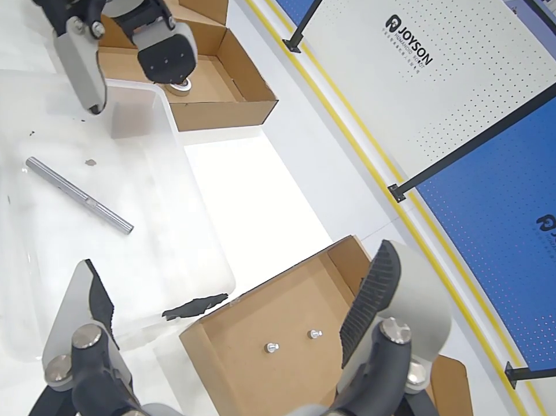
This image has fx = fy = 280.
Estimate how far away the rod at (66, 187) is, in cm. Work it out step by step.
True size ≈ 15.4 cm
Endpoints: (26, 159), (131, 232)
Size in pixels = √((131 - 26)² + (232 - 159)²) = 128 px
Depth = focal length × true size / size in pixels = 280 × 15.4 / 128 = 33.7 cm
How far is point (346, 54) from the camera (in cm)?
184.4
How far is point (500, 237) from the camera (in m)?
1.475
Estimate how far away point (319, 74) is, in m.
2.037
